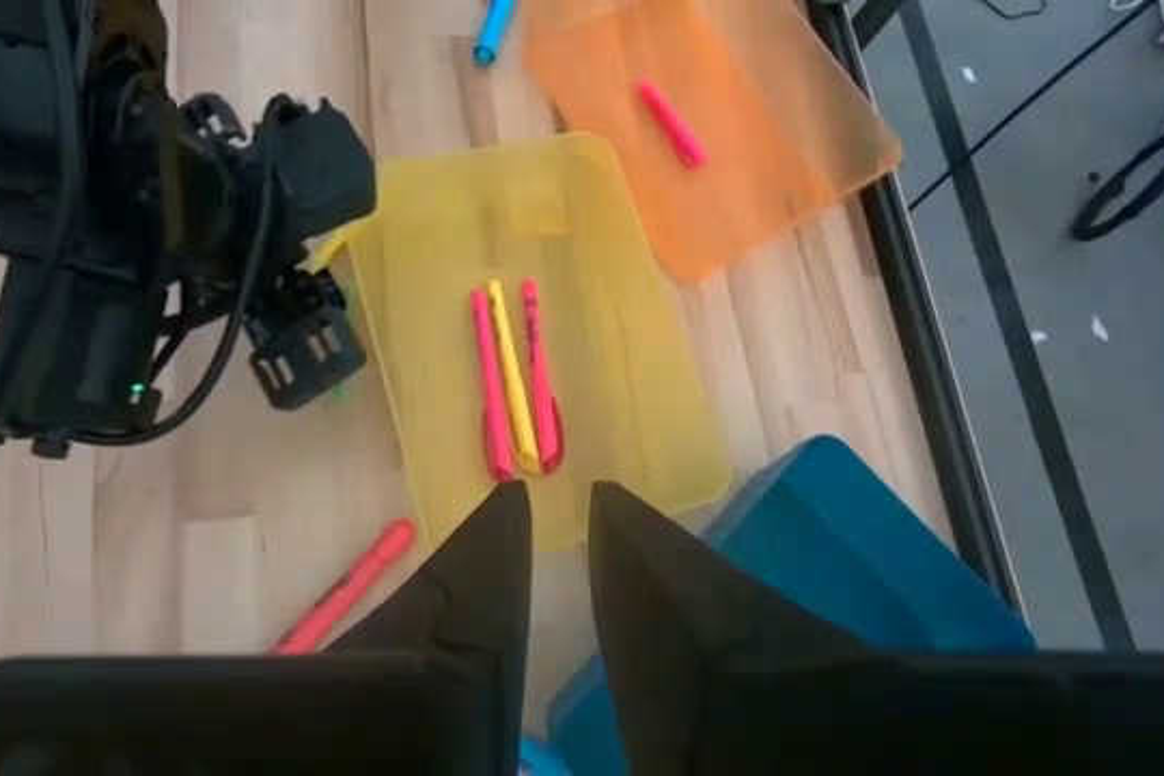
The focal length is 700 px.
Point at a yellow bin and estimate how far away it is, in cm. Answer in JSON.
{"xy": [511, 214], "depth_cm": 51.2}
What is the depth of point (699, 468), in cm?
47.5
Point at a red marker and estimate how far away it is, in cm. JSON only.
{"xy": [339, 600], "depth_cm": 41.0}
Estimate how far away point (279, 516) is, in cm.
43.2
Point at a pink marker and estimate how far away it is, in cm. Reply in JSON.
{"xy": [688, 147], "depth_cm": 54.5}
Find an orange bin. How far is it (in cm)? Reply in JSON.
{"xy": [794, 136], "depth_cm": 56.7}
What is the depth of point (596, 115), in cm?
55.1
